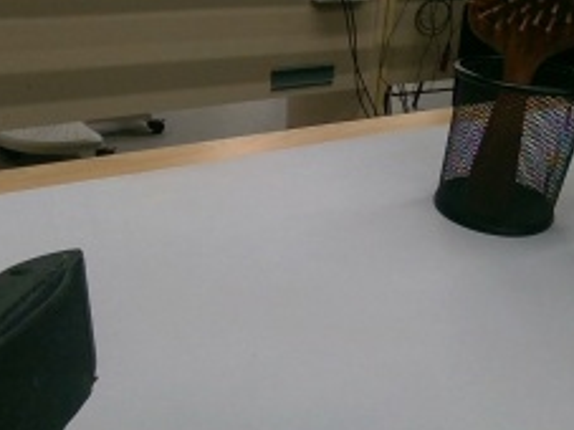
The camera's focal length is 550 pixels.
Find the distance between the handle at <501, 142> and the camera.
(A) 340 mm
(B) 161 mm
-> A
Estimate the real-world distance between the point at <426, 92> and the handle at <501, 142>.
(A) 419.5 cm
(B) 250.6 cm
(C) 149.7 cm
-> C
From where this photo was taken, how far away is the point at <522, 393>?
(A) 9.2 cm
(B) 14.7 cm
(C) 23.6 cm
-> C
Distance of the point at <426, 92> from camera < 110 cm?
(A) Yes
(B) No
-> B
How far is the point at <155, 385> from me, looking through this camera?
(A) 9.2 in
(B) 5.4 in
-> A
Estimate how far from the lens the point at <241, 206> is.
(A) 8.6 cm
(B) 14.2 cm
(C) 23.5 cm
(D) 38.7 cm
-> D
